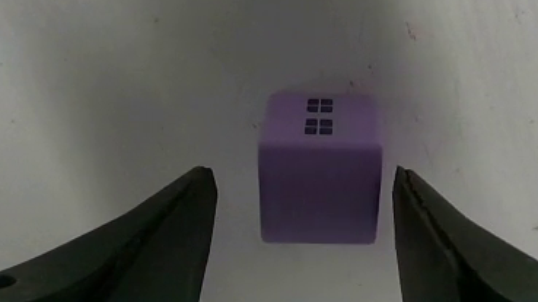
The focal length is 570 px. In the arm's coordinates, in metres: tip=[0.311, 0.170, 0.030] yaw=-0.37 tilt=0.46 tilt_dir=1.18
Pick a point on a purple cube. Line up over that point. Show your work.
Purple cube: pixel (318, 145)
Going straight down, the gripper lands at: (302, 181)
Offset right in the picture ≈ 0.005 m
Offset up in the picture ≈ 0.016 m
Picture right, in the arm's axes = (cos(yaw), sin(yaw)) = (cos(-0.37), sin(-0.37)) = (0.932, -0.362)
Picture up, in the arm's axes = (-sin(yaw), cos(yaw)) = (0.362, 0.932)
Move = offset right * picture right + offset up * picture up = 0.005 * (0.932, -0.362) + 0.016 * (0.362, 0.932) = (0.010, 0.013) m
Target = tip + move = (0.311, 0.170) + (0.010, 0.013) = (0.321, 0.183) m
Length of the move = sqrt(0.010^2 + 0.013^2) = 0.016 m
Lined up already (within 0.02 m)? 0.016 < 0.02, so yes
